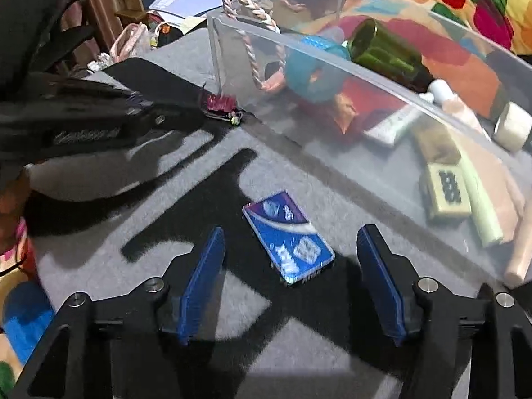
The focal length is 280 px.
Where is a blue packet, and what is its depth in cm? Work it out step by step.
Location: (289, 241)
Opposite edges: (264, 250), (309, 221)
Size in pixels = √((309 - 264)² + (250 - 221)²) = 54 px
Physical size ≈ 2.7 cm
Distance = focal length · physical size / size in pixels = 280 · 2.7 / 54 = 14.0 cm
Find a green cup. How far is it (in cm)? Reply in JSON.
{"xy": [384, 53], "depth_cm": 19.2}
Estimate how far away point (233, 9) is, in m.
0.16
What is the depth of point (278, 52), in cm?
13.4
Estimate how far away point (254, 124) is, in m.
0.20
